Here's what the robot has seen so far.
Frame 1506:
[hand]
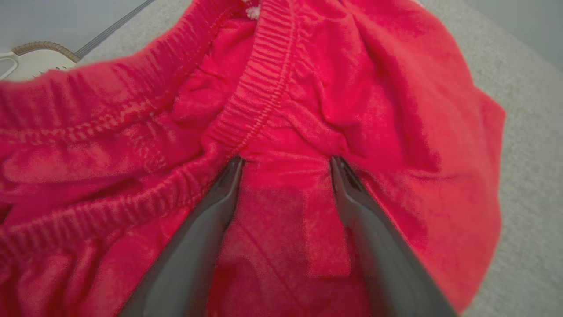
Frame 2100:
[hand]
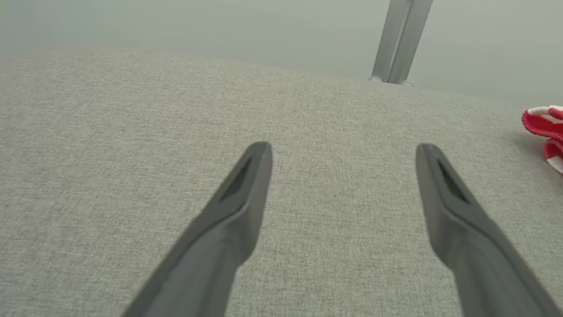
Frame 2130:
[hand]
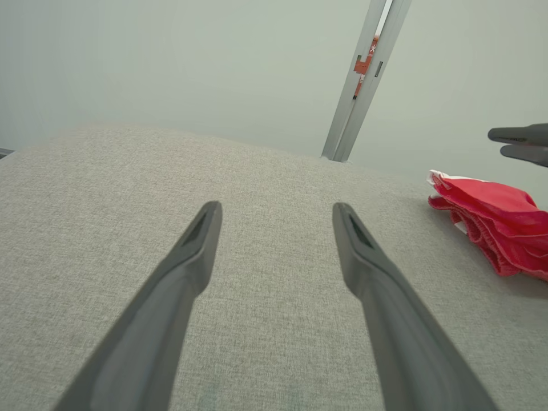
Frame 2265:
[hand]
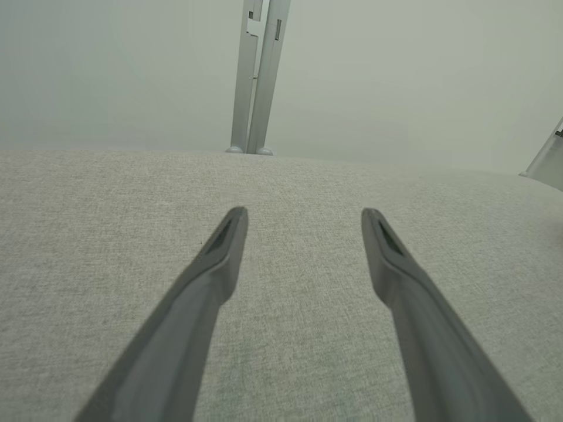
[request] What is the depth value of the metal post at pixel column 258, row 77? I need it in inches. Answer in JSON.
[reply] {"result_in": 22.4}
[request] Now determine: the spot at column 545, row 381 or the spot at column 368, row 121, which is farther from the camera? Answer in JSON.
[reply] {"result": "spot at column 368, row 121"}
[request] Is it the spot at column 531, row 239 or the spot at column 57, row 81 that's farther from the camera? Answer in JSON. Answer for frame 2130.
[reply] {"result": "spot at column 57, row 81"}
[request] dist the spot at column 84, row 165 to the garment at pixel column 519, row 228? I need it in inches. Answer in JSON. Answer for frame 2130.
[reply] {"result_in": 17.9}
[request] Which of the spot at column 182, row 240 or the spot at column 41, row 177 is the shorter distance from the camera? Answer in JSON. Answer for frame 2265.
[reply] {"result": "spot at column 182, row 240"}
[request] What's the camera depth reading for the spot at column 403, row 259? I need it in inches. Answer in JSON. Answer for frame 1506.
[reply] {"result_in": 2.4}
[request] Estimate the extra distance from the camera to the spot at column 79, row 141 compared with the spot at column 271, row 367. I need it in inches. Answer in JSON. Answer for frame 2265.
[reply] {"result_in": 16.6}
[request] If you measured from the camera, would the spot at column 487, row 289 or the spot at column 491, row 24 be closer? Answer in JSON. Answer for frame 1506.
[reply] {"result": "spot at column 487, row 289"}
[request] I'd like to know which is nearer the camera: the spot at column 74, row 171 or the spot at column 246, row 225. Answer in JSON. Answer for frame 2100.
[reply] {"result": "spot at column 246, row 225"}
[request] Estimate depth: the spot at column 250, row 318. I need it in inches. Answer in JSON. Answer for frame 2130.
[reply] {"result_in": 7.8}
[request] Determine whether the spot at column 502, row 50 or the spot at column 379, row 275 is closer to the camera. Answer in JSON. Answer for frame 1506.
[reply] {"result": "spot at column 379, row 275"}
